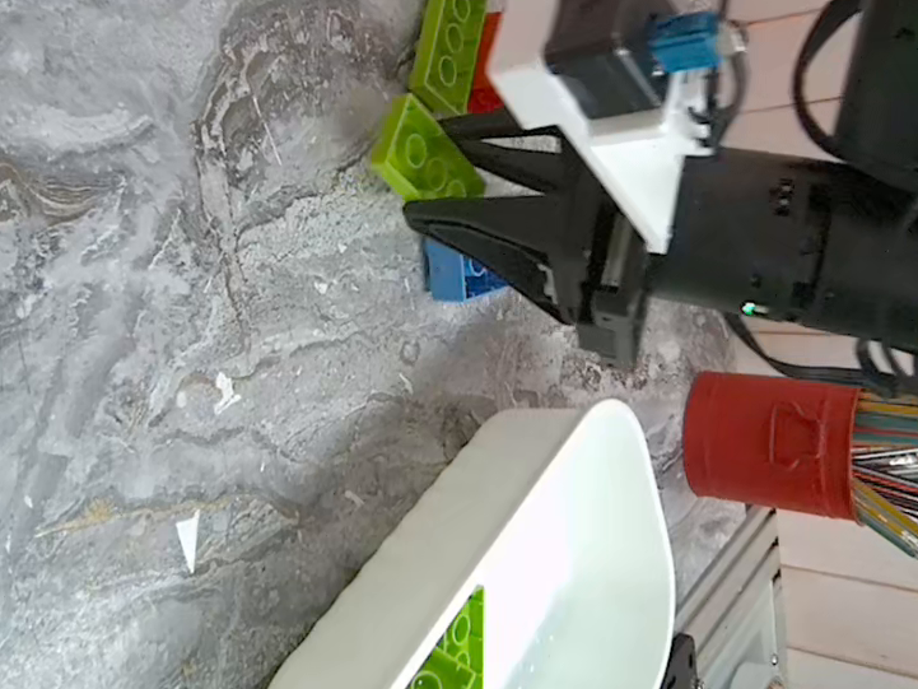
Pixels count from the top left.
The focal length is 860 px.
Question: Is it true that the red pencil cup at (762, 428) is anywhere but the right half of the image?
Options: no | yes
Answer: no

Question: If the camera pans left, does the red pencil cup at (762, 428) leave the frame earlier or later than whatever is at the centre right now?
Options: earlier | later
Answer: earlier

